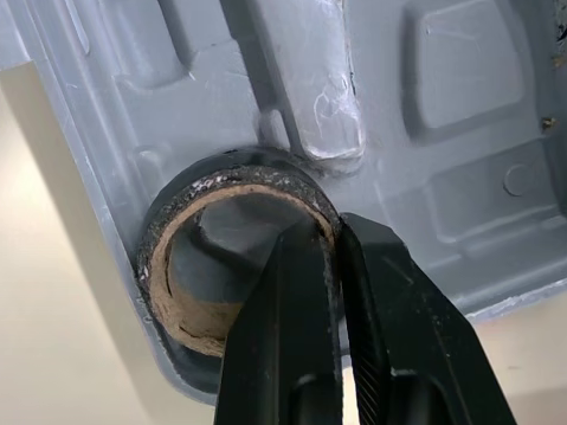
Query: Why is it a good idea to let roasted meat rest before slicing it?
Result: Resting helps the meat keep more of its juices when it is cut.
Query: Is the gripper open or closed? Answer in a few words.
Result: Nearly closed
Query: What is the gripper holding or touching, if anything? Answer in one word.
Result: Tape
Query: Is it the case that pixel x=217, y=195 is closer to the camera than pixel x=551, y=230?
Result: yes
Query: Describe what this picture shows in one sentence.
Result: Two black gripper fingers pinch the edge of a dark roll of tape with a brown cardboard core, which sits in a grey molded plastic tray or case.
